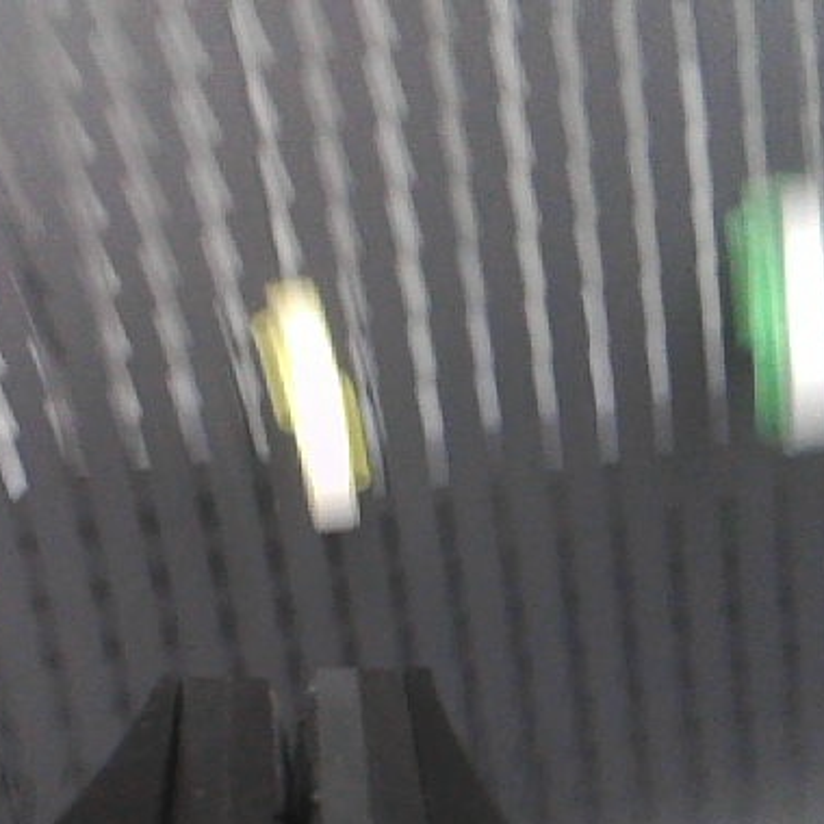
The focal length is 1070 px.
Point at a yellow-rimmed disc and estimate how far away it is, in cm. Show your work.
Location: (315, 406)
Endpoints: (282, 281), (348, 530)
Apparent size = sqrt((348 - 282)^2 + (530 - 281)^2) = 258 px
Physical size: about 6.8 cm
Depth = focal length * physical size / apparent size = 1070 * 6.8 / 258 = 28.2 cm
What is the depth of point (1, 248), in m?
0.264
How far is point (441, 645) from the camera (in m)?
0.294
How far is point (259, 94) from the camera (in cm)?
26.6
